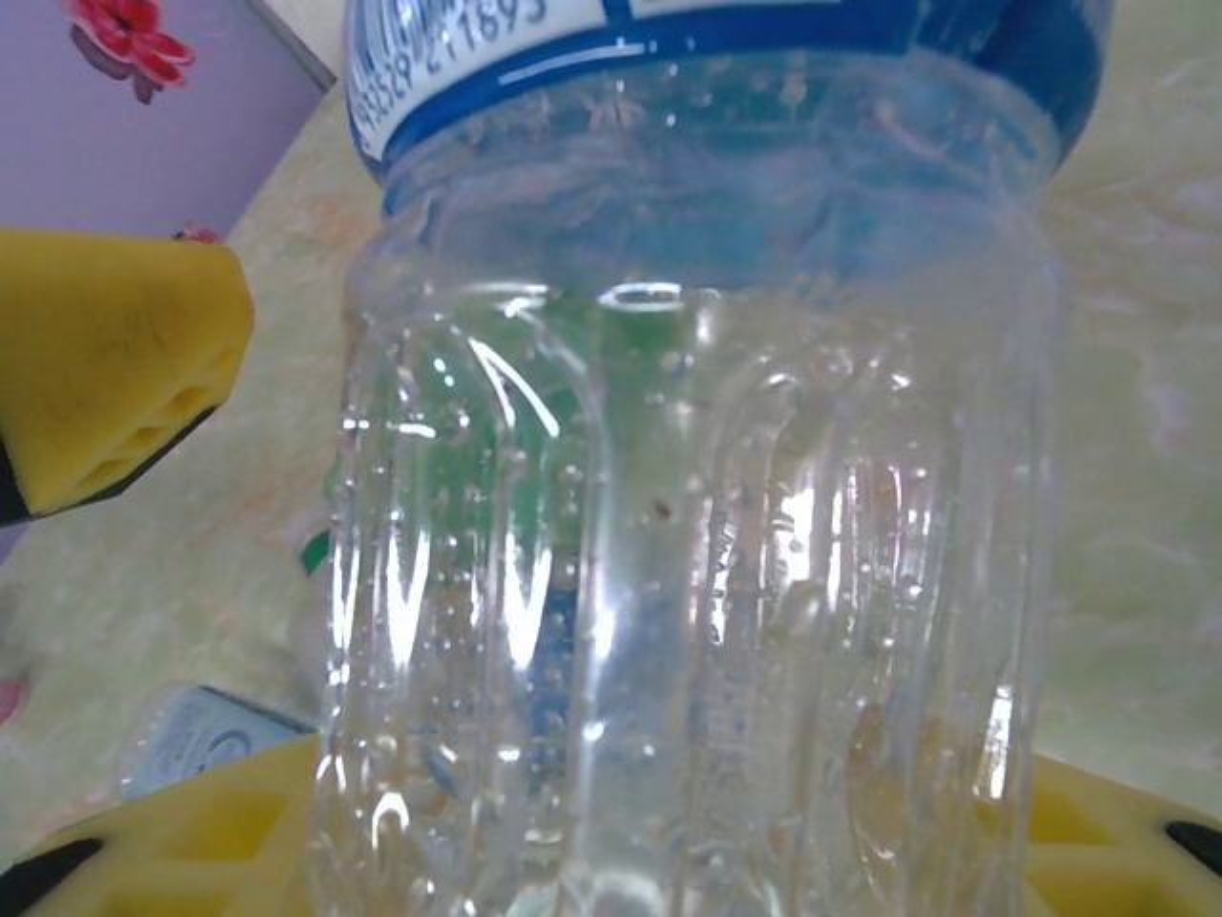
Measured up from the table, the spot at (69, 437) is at 0.223 m.
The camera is 0.276 m above the table.
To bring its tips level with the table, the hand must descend 0.186 m.
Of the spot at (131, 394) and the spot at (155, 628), the spot at (155, 628) is lower.
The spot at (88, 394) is 0.225 m above the table.
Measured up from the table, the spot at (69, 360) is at 0.230 m.
